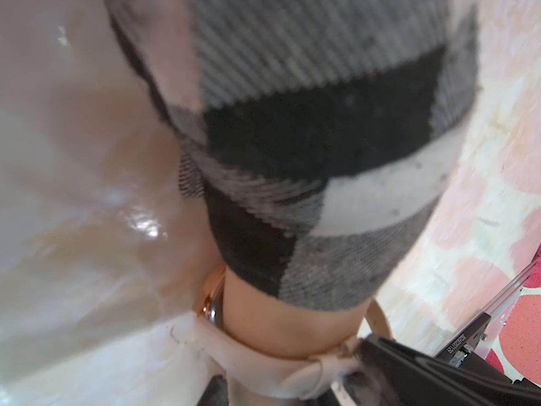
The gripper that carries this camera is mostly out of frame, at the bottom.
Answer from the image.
**Based on this wrist cam shot, is the round rose-gold wristwatch @ (211, 305) left of where the TCP is now? Yes or no?**
Yes

**Ignoring left-right and up-down, how far ahead of the fingers along the tool axis is the round rose-gold wristwatch @ (211, 305)? Tell me briefly.**
Roughly 16 mm.

**vertical offset of the round rose-gold wristwatch @ (211, 305) from the tool axis in the gripper frame? Answer in a sentence.**
Move 17 mm up.

